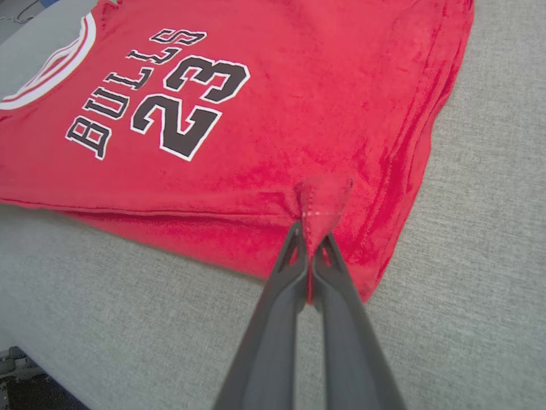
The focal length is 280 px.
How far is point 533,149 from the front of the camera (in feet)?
0.46

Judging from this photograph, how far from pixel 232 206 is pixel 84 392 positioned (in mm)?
144

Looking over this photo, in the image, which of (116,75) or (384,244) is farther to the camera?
(116,75)

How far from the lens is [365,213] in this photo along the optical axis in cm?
15.1

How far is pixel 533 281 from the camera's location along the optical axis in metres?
0.12

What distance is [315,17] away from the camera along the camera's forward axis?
0.771 feet

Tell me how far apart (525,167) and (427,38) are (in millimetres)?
120

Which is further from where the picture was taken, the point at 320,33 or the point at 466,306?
the point at 320,33

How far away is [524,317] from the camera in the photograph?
11.5 cm

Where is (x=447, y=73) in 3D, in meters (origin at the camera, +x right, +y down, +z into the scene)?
(0.116, -0.088, 0.174)

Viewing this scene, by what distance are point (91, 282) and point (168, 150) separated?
10.6 centimetres

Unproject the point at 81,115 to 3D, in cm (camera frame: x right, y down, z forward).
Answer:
(-17.8, -8.3, 27.1)

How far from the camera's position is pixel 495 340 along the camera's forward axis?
0.12 meters

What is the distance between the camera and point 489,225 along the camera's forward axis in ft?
0.44

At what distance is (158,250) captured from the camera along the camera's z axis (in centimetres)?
19.0

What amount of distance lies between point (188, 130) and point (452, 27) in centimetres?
21.1

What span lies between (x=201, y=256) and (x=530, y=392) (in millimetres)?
175

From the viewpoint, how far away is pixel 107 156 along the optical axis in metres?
0.23

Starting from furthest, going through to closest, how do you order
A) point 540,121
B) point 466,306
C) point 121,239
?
1. point 121,239
2. point 540,121
3. point 466,306

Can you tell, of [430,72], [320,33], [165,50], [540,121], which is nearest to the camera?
[540,121]

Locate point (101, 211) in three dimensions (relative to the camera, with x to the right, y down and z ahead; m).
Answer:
(-0.122, 0.005, 0.209)

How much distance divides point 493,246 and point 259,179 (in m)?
0.14

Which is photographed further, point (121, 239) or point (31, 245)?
point (31, 245)
